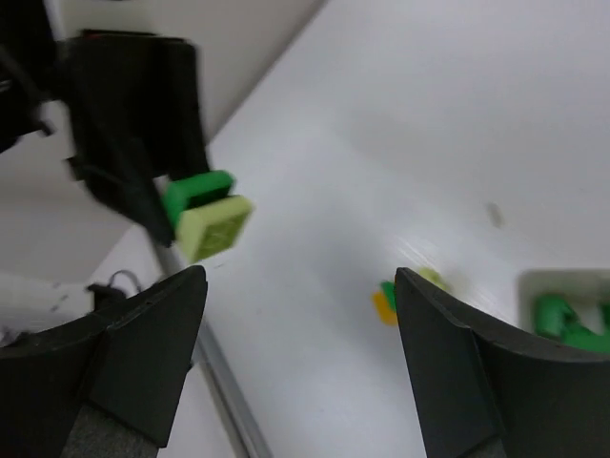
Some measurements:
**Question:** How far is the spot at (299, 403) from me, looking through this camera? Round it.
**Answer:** Its depth is about 0.45 m.

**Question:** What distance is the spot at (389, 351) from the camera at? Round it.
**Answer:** Maybe 0.42 m.

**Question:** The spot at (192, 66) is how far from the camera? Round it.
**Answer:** Its depth is about 0.25 m.

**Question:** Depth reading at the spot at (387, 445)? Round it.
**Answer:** Estimated at 0.38 m.

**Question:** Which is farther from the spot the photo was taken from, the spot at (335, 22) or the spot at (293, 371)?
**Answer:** the spot at (335, 22)

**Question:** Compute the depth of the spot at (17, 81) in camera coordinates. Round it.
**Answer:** Depth: 0.26 m.

